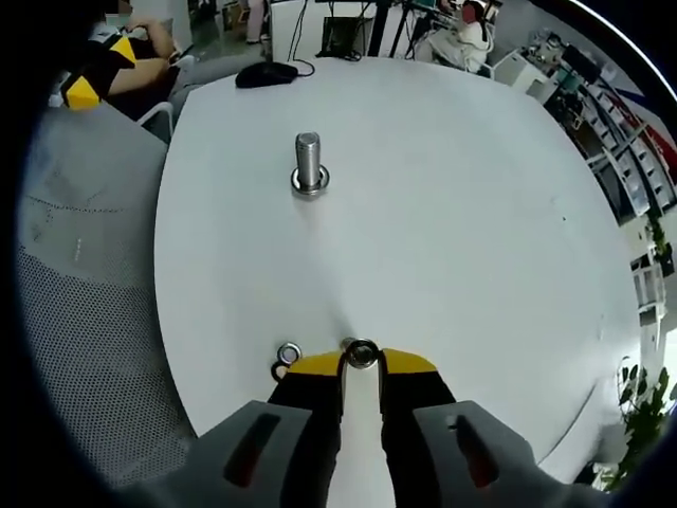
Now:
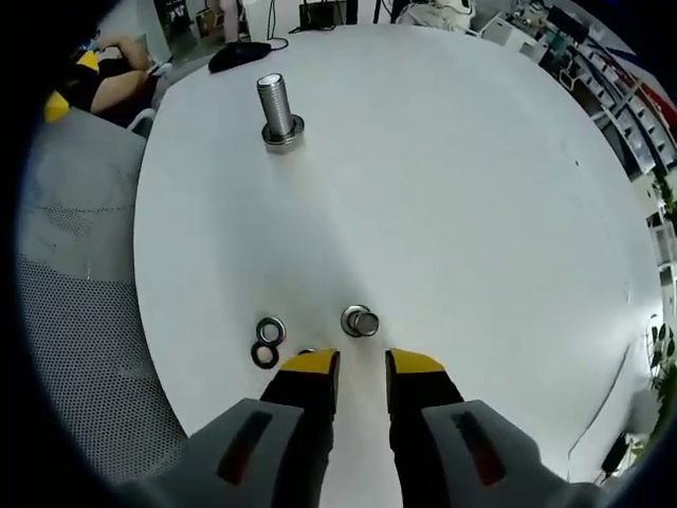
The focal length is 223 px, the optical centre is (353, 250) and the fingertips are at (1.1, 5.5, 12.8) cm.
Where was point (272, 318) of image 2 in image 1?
[290, 344]
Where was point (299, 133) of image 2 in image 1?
[325, 186]
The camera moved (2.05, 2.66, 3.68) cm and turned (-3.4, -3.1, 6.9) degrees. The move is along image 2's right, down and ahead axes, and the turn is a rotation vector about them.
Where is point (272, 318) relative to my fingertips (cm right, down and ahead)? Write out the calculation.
In image 1: (290, 344)
Lens distortion: small
Corrected for the turn = (290, 344) rotated by (3.4, 3.1, -6.9) degrees = (315, 334)
Shift in x = 315 − 272 = 43 px
Pixels from centre = 315 − 353 = -38 px
Depth = (focal length × move right − pixels from centre × move ahead) ÷ shift = (223 × 2.05 − (-38) × 3.68) ÷ 43 = (457.15 − (-139.84)) ÷ 43 = 596.99 ÷ 43 = 13.9 cm
Right of the camera ≈ -5.5 cm
Down from the camera ≈ 4.6 cm
Offset = (right, down, depth) − fingertips = (-5.5, 4.6, 13.9) − (1.1, 5.5, 12.8) = (-6.6, -0.9, 1.1) cm
Would the fingertips close on that exact spot? no
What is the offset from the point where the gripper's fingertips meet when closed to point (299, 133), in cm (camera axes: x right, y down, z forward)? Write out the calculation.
In image 1: (325, 186)
Lens distortion: too large to triangulate
Depth by eye ≈ 16.0 cm
Right of the camera ≈ -4.3 cm
Down from the camera ≈ -9.5 cm
Offset = (right, down, depth) − fingertips = (-4.3, -9.5, 16.0) − (1.1, 5.5, 12.8) = (-5.4, -15.0, 3.2) cm
Would the fingertips close on that exact spot? no
